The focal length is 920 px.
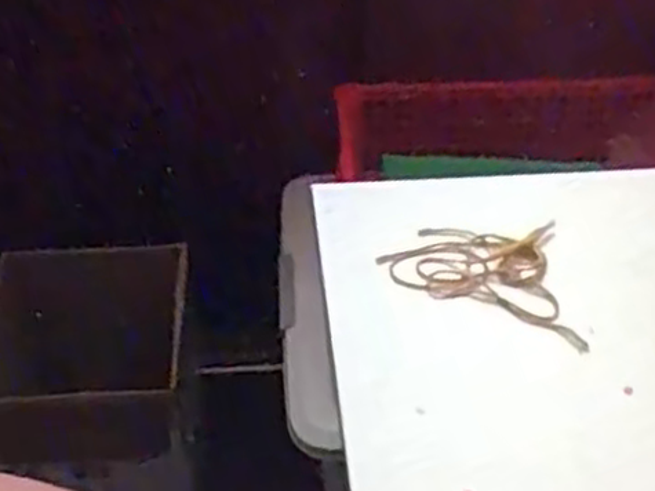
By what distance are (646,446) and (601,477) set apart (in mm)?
35

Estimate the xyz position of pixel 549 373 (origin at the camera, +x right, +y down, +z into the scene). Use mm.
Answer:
(126, 72, 522)

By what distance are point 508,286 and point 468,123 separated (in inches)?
23.91

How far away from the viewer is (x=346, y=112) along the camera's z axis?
3.545ft

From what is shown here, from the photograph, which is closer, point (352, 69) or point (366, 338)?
point (366, 338)

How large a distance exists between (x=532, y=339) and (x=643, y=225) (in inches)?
5.56

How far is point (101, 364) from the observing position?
889 millimetres

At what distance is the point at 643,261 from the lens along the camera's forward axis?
60.0 centimetres

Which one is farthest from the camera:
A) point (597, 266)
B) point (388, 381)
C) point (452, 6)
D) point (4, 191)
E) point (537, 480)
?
point (452, 6)

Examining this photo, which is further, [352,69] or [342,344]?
[352,69]

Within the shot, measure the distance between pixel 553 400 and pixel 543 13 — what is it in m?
0.717

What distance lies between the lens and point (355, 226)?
617mm

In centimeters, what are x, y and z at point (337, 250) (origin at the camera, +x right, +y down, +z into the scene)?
(0.6, 0.3, 60.5)

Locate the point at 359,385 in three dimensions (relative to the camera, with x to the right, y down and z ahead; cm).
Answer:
(1.8, 7.8, 51.2)

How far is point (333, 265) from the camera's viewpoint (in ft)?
1.951

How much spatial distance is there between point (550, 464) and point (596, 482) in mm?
24

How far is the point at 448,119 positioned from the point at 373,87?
0.112 metres

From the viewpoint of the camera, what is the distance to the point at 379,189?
0.637m

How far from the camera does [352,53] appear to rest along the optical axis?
3.498 ft

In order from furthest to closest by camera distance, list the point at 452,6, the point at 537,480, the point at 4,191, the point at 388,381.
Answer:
1. the point at 452,6
2. the point at 4,191
3. the point at 388,381
4. the point at 537,480

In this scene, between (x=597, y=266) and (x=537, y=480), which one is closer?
(x=537, y=480)

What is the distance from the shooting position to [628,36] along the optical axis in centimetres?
114.5

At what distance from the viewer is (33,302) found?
0.823 m
